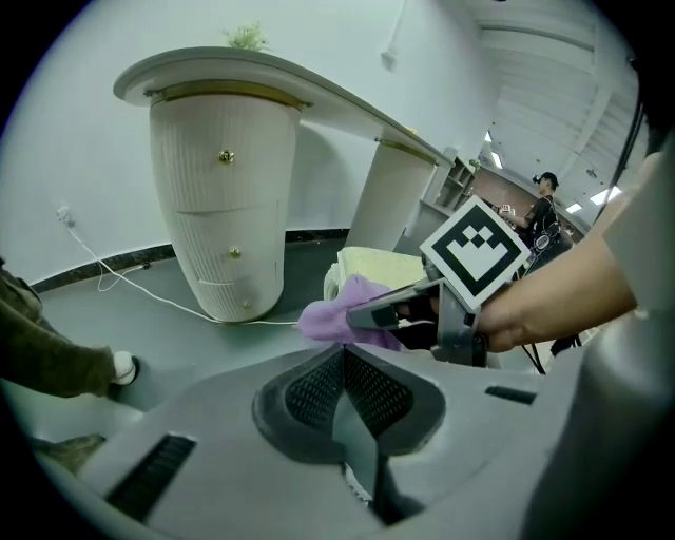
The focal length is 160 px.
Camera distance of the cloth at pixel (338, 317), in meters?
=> I'd estimate 0.202m.
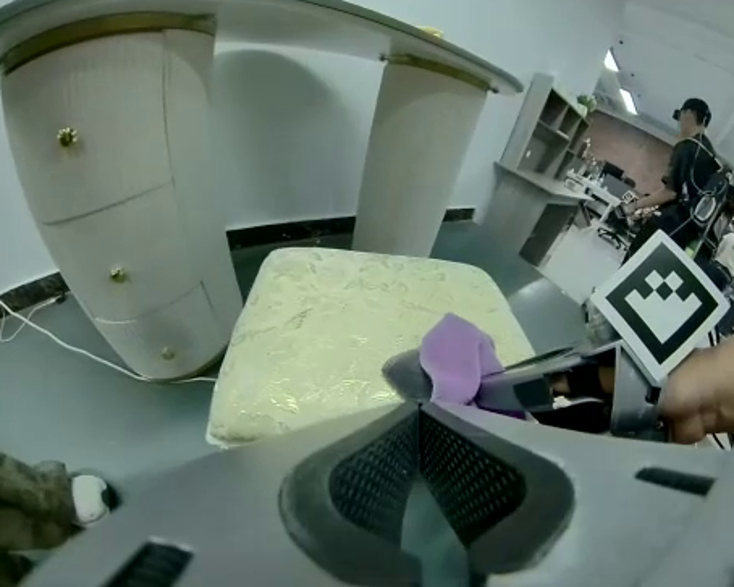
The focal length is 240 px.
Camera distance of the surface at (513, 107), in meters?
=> I'd estimate 1.029m.
